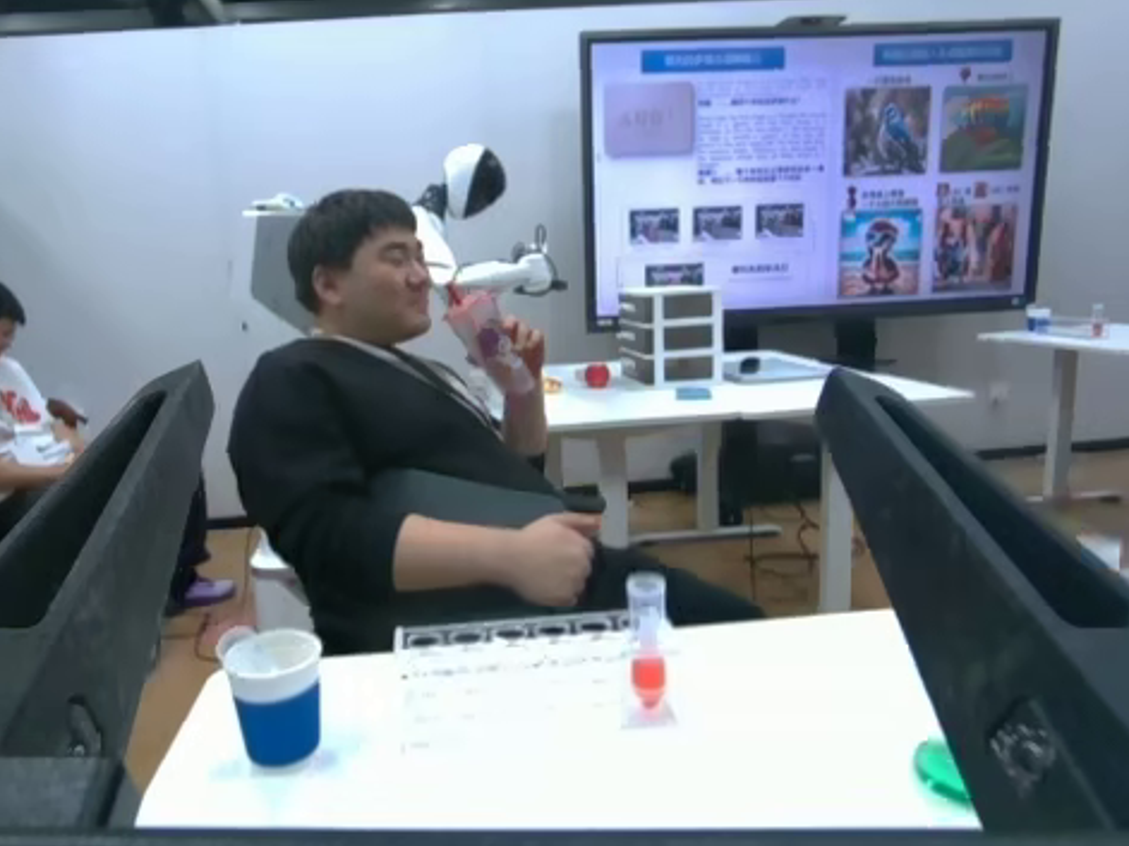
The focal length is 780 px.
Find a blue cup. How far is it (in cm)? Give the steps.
Location: (267, 660)
Opposite edges: (269, 633), (269, 765)
Span in pixels = 765 - 633 = 132 px
Physical span ≈ 9.9 cm
Distance from the camera = focal length × physical span / span in pixels = 780 × 9.9 / 132 = 58.5 cm
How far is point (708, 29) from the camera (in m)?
2.929
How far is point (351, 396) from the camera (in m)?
1.071
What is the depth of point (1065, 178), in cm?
336.4
